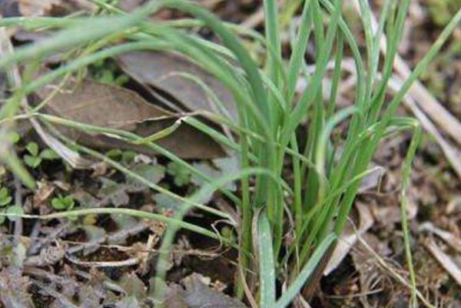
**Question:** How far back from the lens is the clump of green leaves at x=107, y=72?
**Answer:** 52.5 centimetres

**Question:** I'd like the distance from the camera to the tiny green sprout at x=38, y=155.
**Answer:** 48.8 centimetres

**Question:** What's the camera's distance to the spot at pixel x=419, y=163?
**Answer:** 55.7 centimetres

